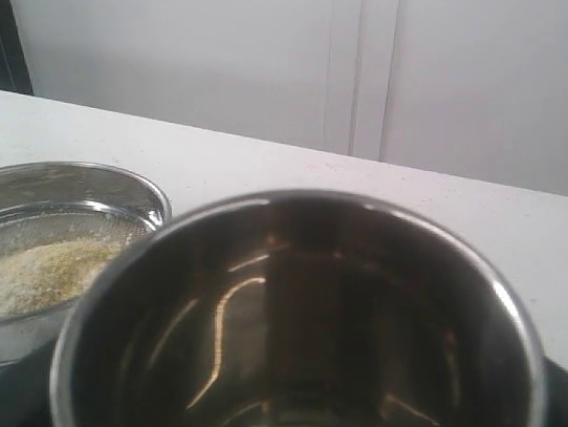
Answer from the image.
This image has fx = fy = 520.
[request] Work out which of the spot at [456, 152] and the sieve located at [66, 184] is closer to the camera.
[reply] The sieve located at [66, 184].
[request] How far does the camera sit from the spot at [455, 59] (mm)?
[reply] 989 mm.
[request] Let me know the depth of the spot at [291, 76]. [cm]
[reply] 115.0 cm.
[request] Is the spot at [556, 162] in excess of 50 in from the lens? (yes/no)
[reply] No.
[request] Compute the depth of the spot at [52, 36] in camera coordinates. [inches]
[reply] 49.8 in.
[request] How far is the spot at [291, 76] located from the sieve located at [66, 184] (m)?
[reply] 0.733 m.
